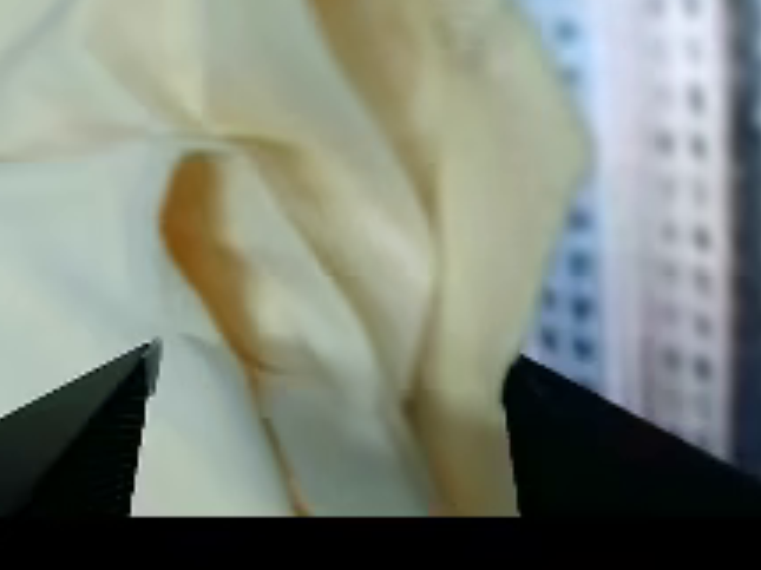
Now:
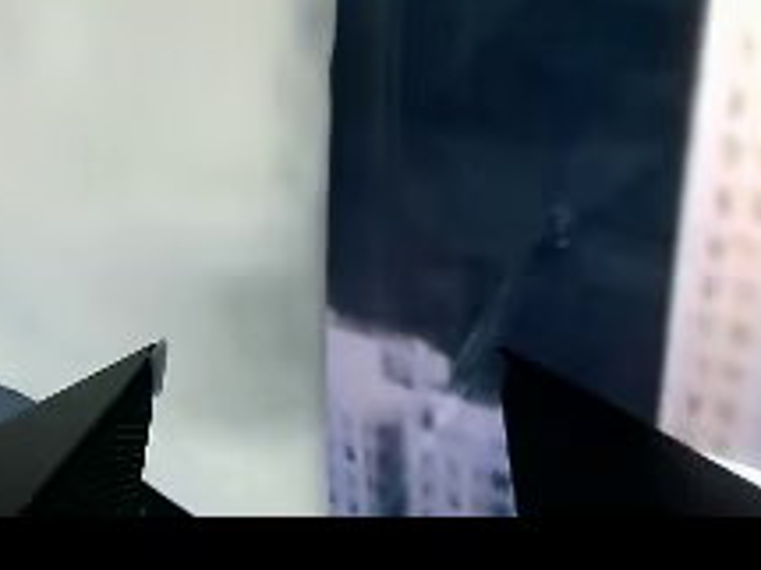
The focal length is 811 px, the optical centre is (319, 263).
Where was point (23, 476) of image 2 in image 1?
on the gripper
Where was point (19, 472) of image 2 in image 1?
on the gripper
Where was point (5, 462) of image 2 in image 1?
on the gripper
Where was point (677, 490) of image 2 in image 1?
on the gripper
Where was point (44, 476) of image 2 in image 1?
on the gripper
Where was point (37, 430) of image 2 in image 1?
on the gripper
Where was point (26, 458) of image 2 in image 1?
on the gripper
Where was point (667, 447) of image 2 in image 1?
on the gripper
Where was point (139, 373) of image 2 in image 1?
on the gripper
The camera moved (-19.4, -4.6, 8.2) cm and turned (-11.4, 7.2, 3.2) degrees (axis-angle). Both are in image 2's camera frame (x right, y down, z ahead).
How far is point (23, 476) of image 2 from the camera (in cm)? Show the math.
In image 1: it moves with the camera, so can't triangulate
Depth ≈ 13.1 cm
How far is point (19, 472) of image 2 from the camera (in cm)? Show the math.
In image 1: it moves with the camera, so can't triangulate
Depth ≈ 13.1 cm
